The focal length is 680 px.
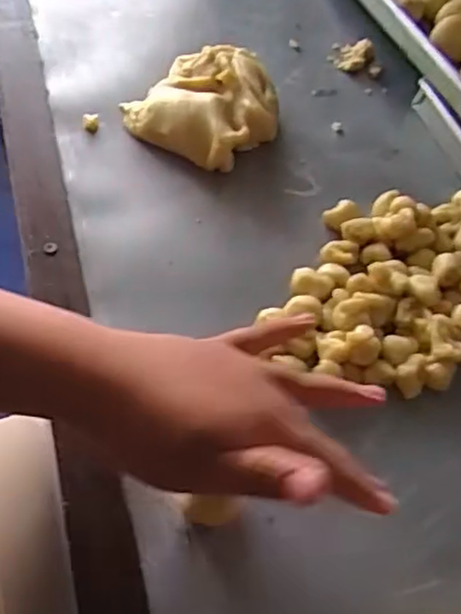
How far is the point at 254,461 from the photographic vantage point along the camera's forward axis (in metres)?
0.316

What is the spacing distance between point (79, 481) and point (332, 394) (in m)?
0.150

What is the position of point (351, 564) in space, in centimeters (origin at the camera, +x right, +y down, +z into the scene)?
(6.8, 14.6, 40.1)

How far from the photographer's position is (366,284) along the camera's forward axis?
479 mm

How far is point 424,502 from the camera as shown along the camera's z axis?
425mm

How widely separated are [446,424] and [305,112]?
0.288 m

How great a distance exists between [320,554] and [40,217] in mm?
283

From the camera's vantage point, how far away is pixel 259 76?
554 mm

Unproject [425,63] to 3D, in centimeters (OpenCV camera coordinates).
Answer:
(16.3, -20.6, 58.4)

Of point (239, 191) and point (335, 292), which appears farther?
point (239, 191)

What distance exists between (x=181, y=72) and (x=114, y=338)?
0.318 metres

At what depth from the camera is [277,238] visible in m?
0.517

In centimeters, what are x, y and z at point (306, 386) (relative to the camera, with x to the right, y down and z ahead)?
(4.1, 4.4, 38.1)

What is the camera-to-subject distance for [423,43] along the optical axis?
58.1 centimetres

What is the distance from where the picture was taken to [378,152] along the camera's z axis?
1.881 ft

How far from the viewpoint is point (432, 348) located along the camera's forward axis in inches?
18.17

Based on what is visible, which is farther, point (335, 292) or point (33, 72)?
point (33, 72)

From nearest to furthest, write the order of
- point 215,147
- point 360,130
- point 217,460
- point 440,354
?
point 217,460 < point 440,354 < point 215,147 < point 360,130

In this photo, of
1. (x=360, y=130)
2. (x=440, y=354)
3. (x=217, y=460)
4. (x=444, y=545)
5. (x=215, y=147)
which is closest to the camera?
(x=217, y=460)

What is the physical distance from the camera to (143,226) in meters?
0.502

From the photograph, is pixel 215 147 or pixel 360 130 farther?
pixel 360 130

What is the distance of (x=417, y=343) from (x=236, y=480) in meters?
0.202

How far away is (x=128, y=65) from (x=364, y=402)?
1.218 feet
